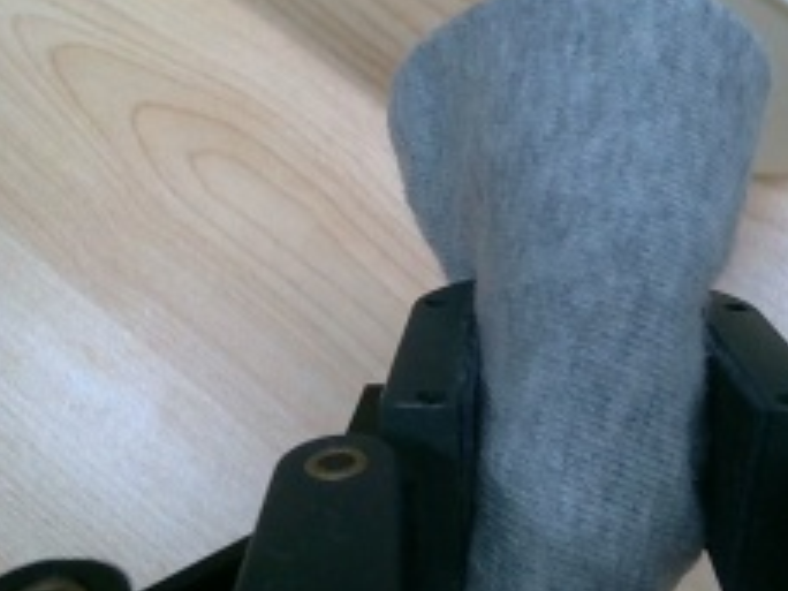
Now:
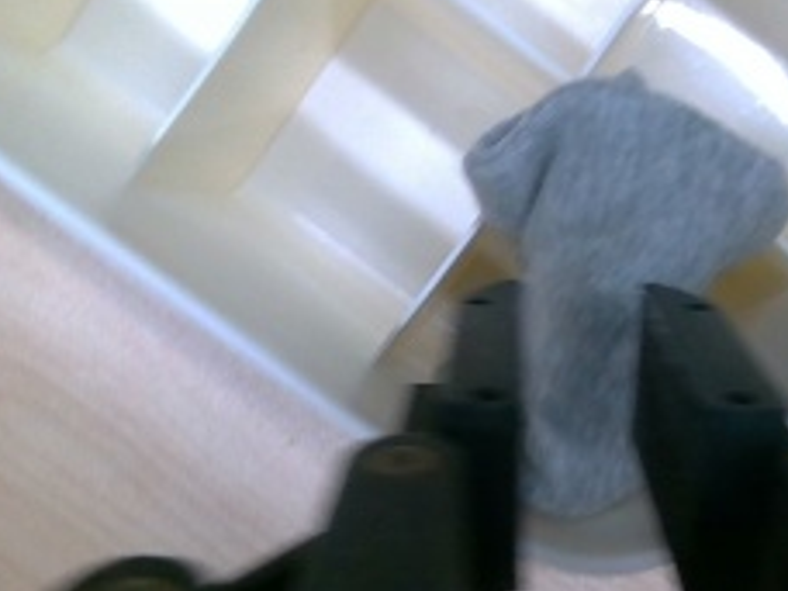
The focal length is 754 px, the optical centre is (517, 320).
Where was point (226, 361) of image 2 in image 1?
hidden
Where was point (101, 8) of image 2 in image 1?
out of view
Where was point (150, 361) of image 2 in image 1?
[357, 121]
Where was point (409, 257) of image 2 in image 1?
hidden
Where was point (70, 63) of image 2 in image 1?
out of view
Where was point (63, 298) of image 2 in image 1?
[280, 65]
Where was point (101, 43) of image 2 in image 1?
out of view
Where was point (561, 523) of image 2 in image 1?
moved
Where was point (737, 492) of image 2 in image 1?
on the gripper
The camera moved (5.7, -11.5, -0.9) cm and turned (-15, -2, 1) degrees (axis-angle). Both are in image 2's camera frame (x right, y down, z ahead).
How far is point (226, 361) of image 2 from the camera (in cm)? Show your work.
Same point in image 1: hidden, so can't triangulate
Depth ≈ 19.3 cm
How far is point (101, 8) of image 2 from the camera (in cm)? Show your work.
Same point in image 1: out of view, so can't triangulate
Depth ≈ 18.5 cm
